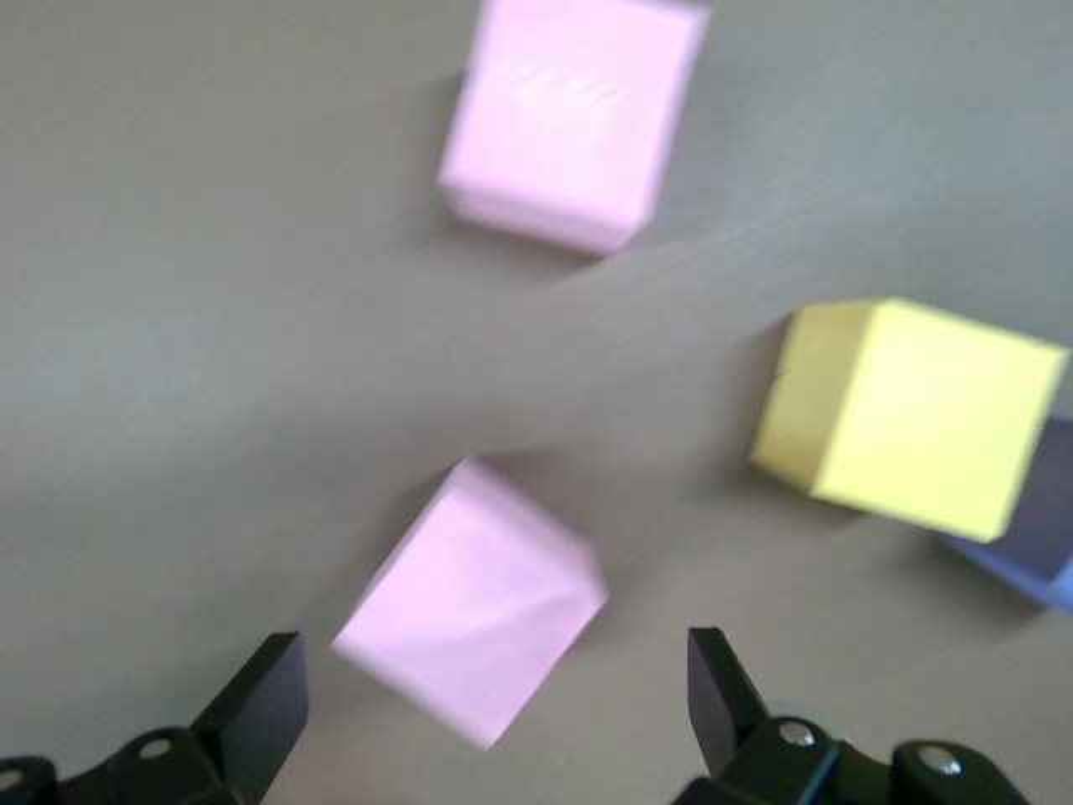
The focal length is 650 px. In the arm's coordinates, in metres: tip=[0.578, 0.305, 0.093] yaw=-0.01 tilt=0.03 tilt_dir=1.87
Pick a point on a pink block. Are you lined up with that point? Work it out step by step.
Pink block: at (468, 623)
Where the gripper would land: (505, 586)
Gap right in the picture ≈ -0.012 m
Gap up in the picture ≈ -0.011 m
Picture right, in the arm's axes = (cos(yaw), sin(yaw)) = (cos(-0.01), sin(-0.01)) = (1.000, -0.010)
Picture up, in the arm's axes = (-sin(yaw), cos(yaw)) = (0.010, 1.000)
Move = gap right × picture right + gap up × picture up = -0.012 × (1.000, -0.010) + (-0.011) × (0.010, 1.000) = (-0.012, -0.011) m
Target = tip + move = (0.578, 0.305) + (-0.012, -0.011) = (0.566, 0.294) m
Distance to move = √((-0.012)² + (-0.011)²) = 0.016 m
Lined up (within 0.02 m)? 0.016 < 0.02, so yes
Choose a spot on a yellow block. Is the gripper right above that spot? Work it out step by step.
Yellow block: at (904, 420)
Where the gripper would land: (505, 586)
Gap right in the picture ≈ 0.121 m
Gap up in the picture ≈ 0.051 m
Picture right, in the arm's axes = (cos(yaw), sin(yaw)) = (cos(-0.01), sin(-0.01)) = (1.000, -0.010)
Picture up, in the arm's axes = (-sin(yaw), cos(yaw)) = (0.010, 1.000)
Move = gap right × picture right + gap up × picture up = 0.121 × (1.000, -0.010) + 0.051 × (0.010, 1.000) = (0.122, 0.050) m
Target = tip + move = (0.578, 0.305) + (0.122, 0.050) = (0.700, 0.355) m
Distance to move = √(0.122² + 0.050²) = 0.132 m
Lined up (within 0.02 m)? 0.132 ≥ 0.02, so no
